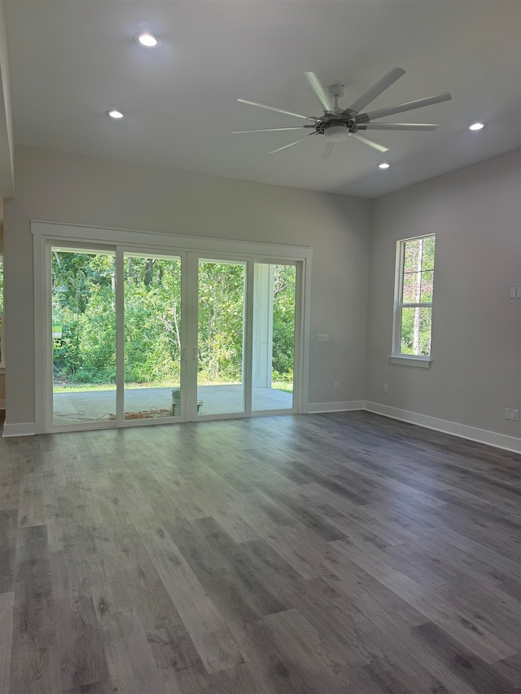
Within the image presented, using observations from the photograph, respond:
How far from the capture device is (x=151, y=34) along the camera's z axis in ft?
9.18

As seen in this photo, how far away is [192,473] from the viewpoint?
3.82m

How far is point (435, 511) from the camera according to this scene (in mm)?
3123

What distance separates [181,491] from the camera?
11.2 ft

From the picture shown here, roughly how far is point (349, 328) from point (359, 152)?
2754 millimetres

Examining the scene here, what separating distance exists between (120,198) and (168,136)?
117 centimetres

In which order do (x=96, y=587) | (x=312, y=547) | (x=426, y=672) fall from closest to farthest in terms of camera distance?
(x=426, y=672) → (x=96, y=587) → (x=312, y=547)

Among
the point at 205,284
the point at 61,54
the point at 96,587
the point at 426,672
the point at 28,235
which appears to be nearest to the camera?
the point at 426,672

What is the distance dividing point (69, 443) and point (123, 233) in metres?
2.48

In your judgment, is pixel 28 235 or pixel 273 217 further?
pixel 273 217

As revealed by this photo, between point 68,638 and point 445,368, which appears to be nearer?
point 68,638

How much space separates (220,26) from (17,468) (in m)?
3.76

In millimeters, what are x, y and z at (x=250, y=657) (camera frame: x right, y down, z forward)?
(-40, 1213, 1723)

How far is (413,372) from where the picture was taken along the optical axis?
5.99m

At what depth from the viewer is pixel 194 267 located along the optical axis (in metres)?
5.69

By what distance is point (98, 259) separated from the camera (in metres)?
5.30

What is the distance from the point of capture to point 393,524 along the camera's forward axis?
2.90 m

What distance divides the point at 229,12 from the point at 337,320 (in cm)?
457

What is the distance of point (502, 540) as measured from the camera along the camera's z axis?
270cm

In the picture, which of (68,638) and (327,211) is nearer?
(68,638)

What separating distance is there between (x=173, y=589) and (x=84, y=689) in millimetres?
641

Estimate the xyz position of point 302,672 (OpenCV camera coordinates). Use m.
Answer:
(0.16, 1.22, 1.65)

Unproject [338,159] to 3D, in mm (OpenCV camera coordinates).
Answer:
(865, -2093, 4914)
